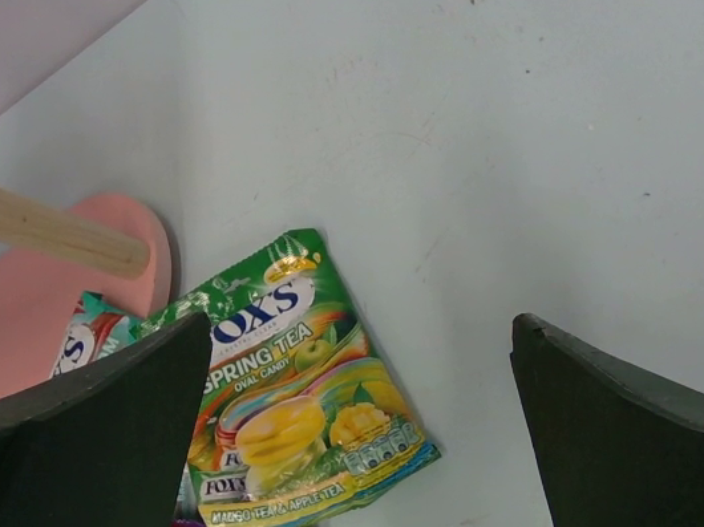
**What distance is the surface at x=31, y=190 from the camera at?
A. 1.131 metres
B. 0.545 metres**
B.

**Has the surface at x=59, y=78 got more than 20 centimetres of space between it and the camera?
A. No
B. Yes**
B.

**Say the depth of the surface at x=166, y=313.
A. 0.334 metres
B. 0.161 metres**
A.

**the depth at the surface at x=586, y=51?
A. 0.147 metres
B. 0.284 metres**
B.

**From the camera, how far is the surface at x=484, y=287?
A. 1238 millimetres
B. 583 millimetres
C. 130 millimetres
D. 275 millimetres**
D.

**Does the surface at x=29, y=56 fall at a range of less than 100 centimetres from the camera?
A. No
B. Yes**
B.

